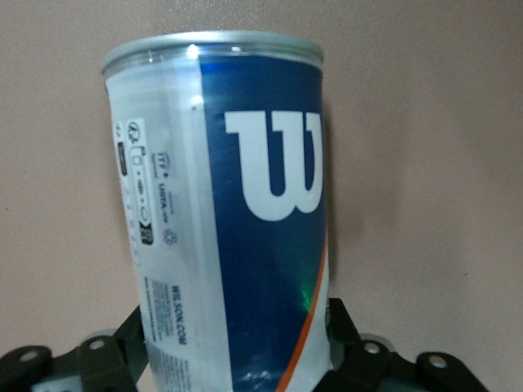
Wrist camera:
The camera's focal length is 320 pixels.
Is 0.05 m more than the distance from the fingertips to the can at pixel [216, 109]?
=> no
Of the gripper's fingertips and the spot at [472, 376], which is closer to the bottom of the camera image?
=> the spot at [472, 376]
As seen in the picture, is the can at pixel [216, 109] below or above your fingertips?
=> above
